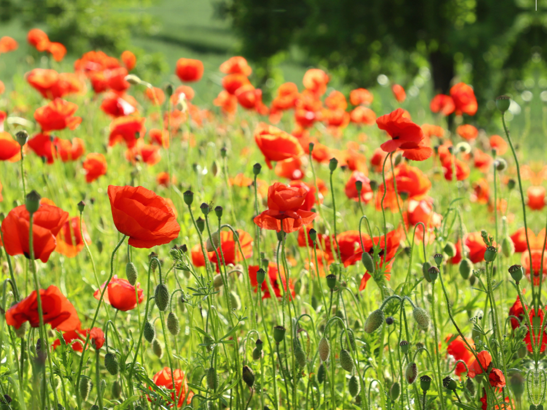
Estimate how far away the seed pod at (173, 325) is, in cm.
299.5
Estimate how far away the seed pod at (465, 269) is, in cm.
306.4
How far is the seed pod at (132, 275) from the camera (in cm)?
298.2
